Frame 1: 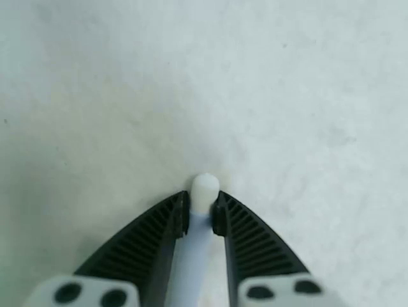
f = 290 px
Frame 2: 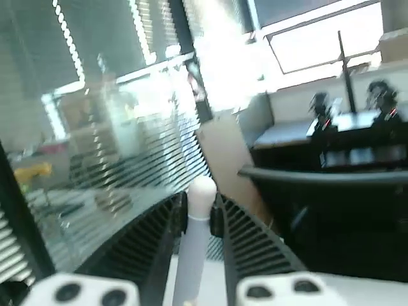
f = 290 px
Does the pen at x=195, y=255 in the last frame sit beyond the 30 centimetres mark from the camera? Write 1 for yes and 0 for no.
0

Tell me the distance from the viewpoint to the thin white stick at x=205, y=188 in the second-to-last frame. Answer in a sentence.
That's 13.3 centimetres.

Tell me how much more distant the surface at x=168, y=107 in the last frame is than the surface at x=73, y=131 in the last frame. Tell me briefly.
Estimated 33.6 centimetres.

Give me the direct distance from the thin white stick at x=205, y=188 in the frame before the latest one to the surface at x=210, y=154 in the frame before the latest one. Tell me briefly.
Roughly 1.7 centimetres in a straight line.

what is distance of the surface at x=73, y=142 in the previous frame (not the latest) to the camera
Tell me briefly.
Estimated at 13.8 centimetres.

